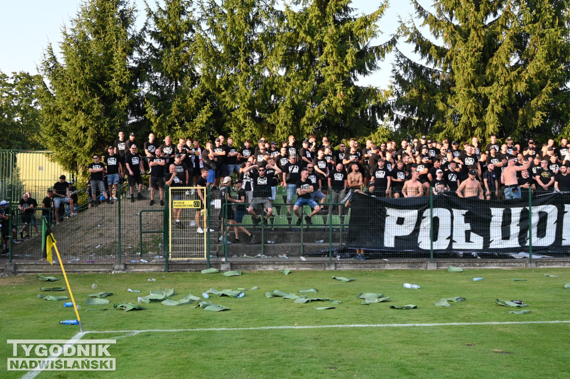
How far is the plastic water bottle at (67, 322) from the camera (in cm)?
823.4
